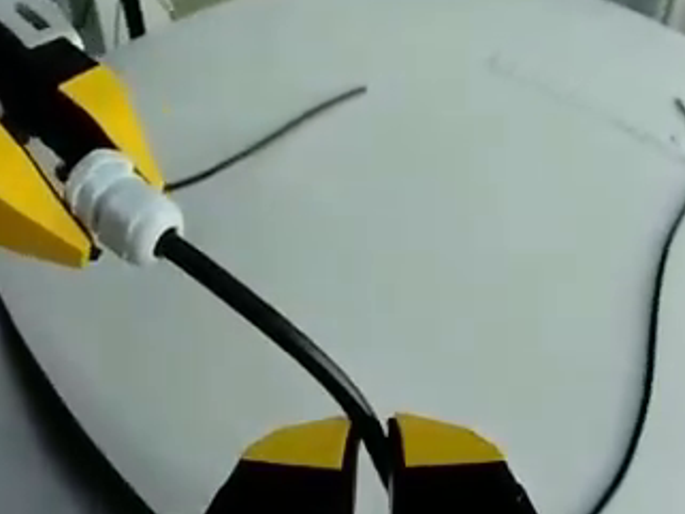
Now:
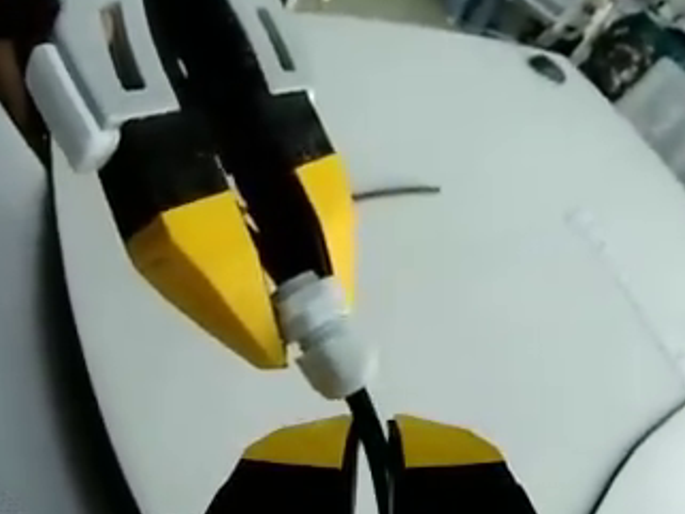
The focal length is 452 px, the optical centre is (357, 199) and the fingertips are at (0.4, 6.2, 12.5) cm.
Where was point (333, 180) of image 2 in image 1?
[101, 84]
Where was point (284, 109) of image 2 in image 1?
[45, 55]
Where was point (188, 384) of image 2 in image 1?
[167, 386]
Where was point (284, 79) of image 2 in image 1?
[40, 35]
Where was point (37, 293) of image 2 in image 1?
[14, 379]
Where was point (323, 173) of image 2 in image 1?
[88, 82]
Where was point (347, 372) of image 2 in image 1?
[134, 217]
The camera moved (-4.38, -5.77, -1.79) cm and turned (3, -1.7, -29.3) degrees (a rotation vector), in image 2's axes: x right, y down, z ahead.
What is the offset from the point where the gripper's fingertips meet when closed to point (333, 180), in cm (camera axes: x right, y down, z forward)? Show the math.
Match in image 1: (101, 84)
Lens distortion: too large to triangulate
Depth by eye: about 13.6 cm
Right of the camera = (x - centre x) * depth / focal length = (333 - 357) * 13.6 / 452 = -0.7 cm
Down from the camera = (y - centre y) * depth / focal length = (180 - 199) * 13.6 / 452 = -0.6 cm
From the fingertips = (right, down, depth) - fingertips = (-0.7, -0.6, 13.6) - (0.4, 6.2, 12.5) = (-1.1, -6.8, 1.1) cm
Is that point where the fingertips would close? no
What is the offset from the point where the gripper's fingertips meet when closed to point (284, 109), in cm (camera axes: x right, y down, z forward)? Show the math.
Match in image 1: (45, 55)
Lens distortion: too large to triangulate
Depth by eye: about 13.2 cm
Right of the camera = (x - centre x) * depth / focal length = (284 - 357) * 13.2 / 452 = -2.1 cm
Down from the camera = (y - centre y) * depth / focal length = (109 - 199) * 13.2 / 452 = -2.6 cm
From the fingertips = (right, down, depth) - fingertips = (-2.1, -2.6, 13.2) - (0.4, 6.2, 12.5) = (-2.5, -8.8, 0.7) cm
Is that point where the fingertips would close? no
